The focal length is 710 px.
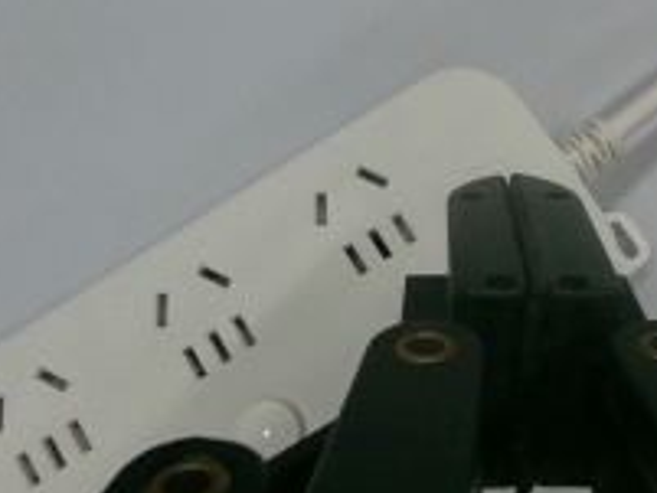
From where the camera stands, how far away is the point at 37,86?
0.23 meters

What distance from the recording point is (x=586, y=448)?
0.08 m

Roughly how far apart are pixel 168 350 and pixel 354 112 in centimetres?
8.4

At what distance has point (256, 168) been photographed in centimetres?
20.8

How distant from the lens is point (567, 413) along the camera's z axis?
8.2cm

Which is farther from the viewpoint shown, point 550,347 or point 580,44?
point 580,44

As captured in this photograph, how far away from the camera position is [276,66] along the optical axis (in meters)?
0.21

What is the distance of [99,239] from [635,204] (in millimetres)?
149

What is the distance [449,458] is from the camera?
0.06 meters

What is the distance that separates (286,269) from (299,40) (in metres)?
0.08

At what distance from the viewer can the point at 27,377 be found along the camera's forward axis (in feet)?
0.56

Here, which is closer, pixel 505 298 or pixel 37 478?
pixel 505 298

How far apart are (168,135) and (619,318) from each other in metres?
0.16

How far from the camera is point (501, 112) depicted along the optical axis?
0.16 m

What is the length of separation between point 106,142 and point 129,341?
0.243 ft

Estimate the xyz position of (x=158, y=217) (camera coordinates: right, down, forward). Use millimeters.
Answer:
(-46, -8, 210)

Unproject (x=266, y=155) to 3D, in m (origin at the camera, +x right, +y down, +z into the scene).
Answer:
(-0.016, -0.026, 0.208)

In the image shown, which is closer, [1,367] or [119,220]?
[1,367]

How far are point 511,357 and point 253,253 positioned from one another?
9.6 centimetres

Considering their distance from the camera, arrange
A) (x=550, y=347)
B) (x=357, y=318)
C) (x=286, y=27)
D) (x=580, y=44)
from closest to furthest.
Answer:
(x=550, y=347) → (x=357, y=318) → (x=580, y=44) → (x=286, y=27)

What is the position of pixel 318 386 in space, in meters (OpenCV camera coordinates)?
(-0.002, 0.031, 0.160)

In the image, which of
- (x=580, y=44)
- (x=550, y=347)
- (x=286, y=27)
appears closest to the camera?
(x=550, y=347)

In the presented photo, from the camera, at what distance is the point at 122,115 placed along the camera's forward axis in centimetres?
22.1
